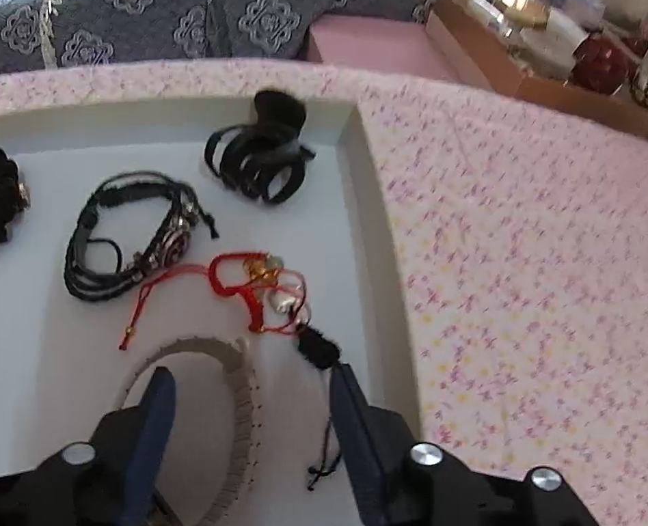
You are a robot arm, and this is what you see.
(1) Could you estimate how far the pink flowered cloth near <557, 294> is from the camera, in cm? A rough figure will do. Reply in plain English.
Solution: The distance from the camera to the pink flowered cloth near <557, 294> is 21 cm.
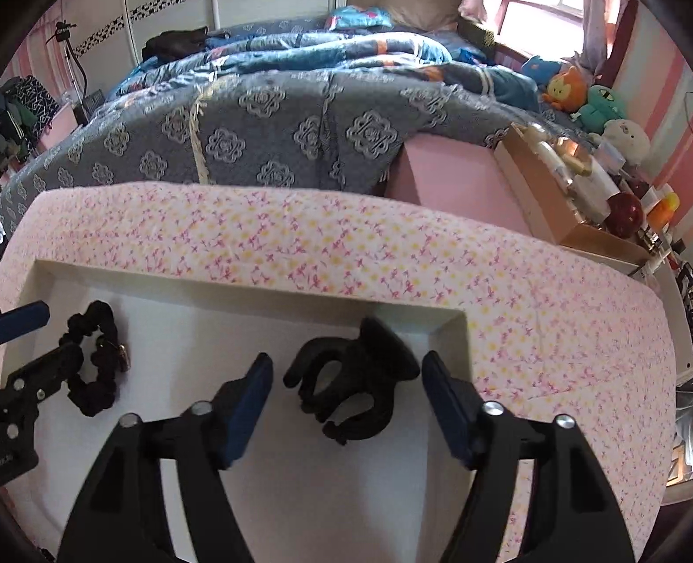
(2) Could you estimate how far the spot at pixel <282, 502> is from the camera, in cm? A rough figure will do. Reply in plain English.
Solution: The distance from the camera to the spot at pixel <282, 502> is 10 cm.
